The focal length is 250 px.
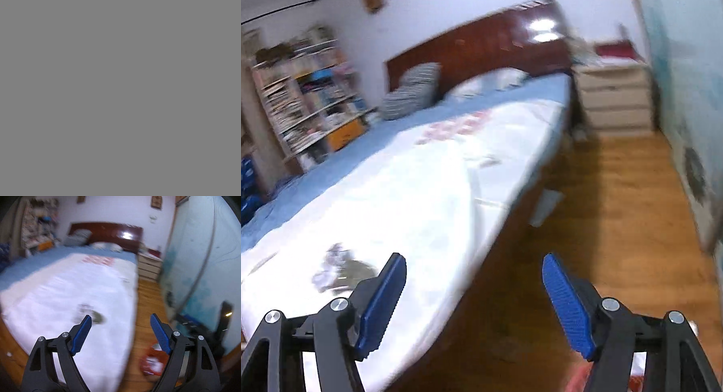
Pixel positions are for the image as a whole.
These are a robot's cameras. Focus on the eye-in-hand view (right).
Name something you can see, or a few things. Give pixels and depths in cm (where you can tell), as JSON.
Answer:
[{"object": "bed", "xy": [409, 192]}, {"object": "wooden floor strip", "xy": [614, 207], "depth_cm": 96.8}]

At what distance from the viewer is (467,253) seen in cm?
33.2

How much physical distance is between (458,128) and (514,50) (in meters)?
1.085

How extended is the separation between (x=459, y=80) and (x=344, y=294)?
6.261 ft

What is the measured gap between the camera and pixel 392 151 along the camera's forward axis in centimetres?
103.1

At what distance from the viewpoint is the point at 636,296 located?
0.617 m

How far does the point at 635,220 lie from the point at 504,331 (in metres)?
0.664

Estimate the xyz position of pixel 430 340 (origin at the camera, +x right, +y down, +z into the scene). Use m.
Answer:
(-0.059, 0.167, 0.247)

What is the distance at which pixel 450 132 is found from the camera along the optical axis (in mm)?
954

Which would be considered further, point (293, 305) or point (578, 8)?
point (578, 8)

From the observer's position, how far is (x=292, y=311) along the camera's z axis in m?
0.259

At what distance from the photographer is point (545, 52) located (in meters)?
1.497

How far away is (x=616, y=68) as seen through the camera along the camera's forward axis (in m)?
1.187

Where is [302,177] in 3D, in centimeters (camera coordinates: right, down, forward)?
(-127.6, -13.2, 143.4)

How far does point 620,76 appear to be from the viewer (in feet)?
3.972

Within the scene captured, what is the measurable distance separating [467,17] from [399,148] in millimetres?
1448

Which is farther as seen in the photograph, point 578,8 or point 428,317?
point 578,8

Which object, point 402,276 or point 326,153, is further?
point 326,153
